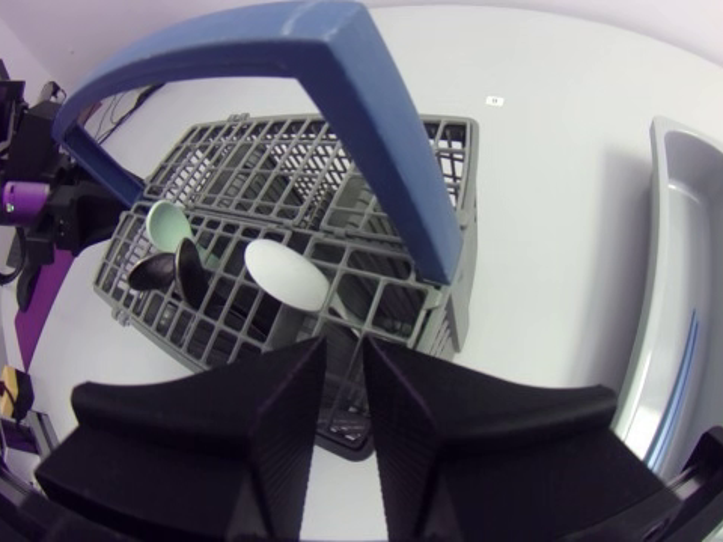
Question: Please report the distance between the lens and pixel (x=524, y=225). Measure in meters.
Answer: 0.24 m

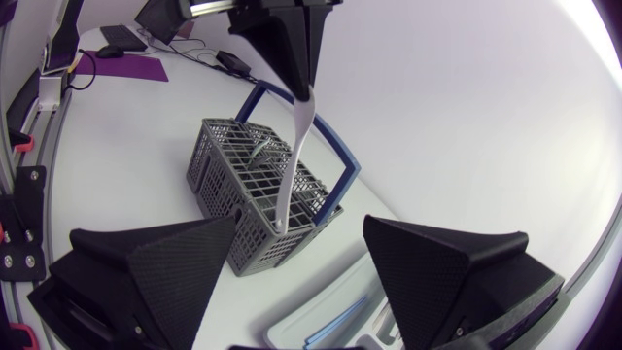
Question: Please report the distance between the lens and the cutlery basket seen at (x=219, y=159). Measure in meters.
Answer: 0.28 m

